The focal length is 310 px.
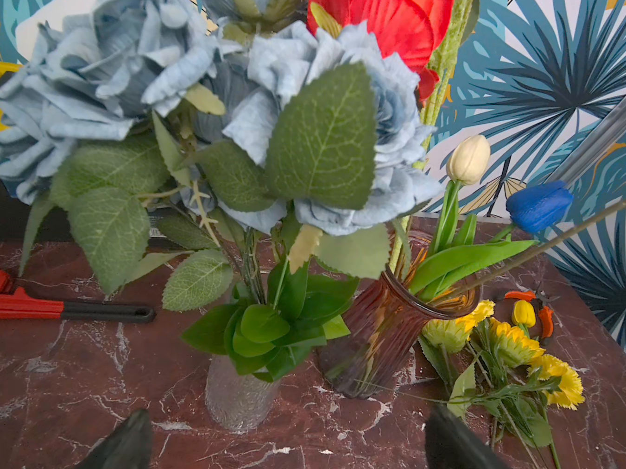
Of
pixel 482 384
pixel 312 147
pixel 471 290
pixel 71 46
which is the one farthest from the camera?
pixel 482 384

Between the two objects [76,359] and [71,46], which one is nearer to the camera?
[71,46]

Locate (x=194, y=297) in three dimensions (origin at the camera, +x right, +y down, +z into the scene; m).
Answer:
(-0.081, 0.040, 0.205)

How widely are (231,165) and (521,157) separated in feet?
2.686

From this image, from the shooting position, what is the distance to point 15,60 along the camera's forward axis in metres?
0.404

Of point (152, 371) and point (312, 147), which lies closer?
point (312, 147)

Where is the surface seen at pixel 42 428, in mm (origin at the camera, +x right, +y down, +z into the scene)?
(-283, 190, 299)

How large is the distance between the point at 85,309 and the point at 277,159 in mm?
408

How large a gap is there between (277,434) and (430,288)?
24.0 centimetres

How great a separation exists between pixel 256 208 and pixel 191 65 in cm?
5.7

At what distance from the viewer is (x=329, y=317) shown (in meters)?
0.234

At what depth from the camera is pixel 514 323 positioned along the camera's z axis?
603 millimetres

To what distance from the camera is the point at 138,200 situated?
13.3cm

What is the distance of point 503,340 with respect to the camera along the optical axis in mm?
498

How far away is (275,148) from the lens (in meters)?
0.101

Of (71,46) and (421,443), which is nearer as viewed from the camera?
(71,46)

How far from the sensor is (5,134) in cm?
13.3

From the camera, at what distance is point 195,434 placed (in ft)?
1.111

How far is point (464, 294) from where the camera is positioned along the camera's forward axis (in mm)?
310

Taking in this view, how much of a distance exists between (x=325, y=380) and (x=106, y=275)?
35.7 centimetres

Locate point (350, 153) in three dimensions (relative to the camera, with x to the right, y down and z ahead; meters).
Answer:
(0.010, -0.021, 0.088)

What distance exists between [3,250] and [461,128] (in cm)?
80.9

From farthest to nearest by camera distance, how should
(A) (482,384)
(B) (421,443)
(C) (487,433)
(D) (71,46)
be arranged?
(A) (482,384) > (C) (487,433) > (B) (421,443) > (D) (71,46)
